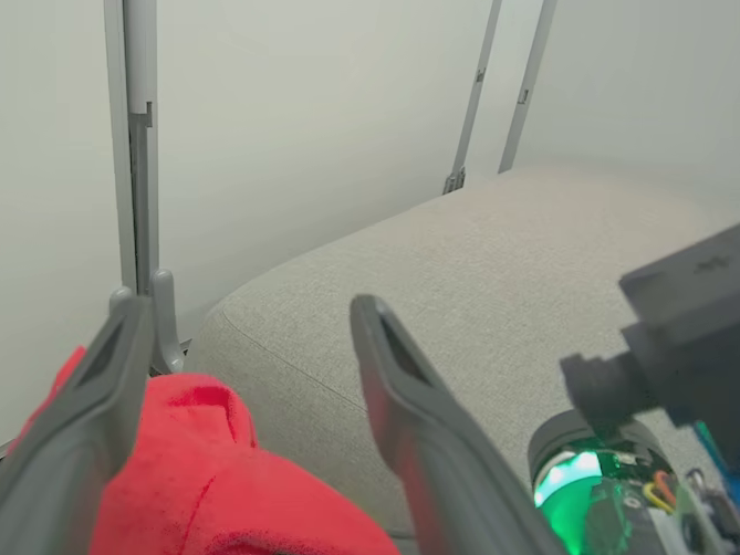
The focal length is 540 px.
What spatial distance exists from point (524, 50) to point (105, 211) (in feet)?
3.804

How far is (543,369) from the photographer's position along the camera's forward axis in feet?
1.651

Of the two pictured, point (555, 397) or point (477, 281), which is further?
point (477, 281)

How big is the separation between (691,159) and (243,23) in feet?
3.462

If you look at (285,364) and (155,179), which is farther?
(155,179)

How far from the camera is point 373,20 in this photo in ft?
3.372

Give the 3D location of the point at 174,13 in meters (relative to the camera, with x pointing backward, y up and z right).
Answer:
(-0.659, 0.343, -0.249)

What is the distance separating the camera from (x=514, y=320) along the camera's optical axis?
0.569 m

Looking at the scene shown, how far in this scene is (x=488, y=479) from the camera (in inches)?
2.69

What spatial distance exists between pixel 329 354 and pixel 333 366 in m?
0.016

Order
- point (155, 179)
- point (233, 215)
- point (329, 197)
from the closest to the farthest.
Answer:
point (155, 179) → point (233, 215) → point (329, 197)

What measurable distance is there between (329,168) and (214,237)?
1.032 feet

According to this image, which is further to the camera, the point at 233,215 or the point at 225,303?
the point at 233,215

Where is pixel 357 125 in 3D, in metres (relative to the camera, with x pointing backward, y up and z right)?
(-1.119, 0.312, -0.025)

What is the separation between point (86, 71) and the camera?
0.584 m

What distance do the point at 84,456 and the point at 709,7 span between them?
4.819 feet

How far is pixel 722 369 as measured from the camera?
101mm

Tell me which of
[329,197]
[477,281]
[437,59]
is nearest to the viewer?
[477,281]

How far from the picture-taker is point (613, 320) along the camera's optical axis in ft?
1.950

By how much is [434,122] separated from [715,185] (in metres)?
0.625

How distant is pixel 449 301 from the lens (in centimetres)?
58.7

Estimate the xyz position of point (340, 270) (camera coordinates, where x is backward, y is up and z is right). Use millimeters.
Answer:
(-635, 8, -35)

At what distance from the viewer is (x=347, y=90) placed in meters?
1.042
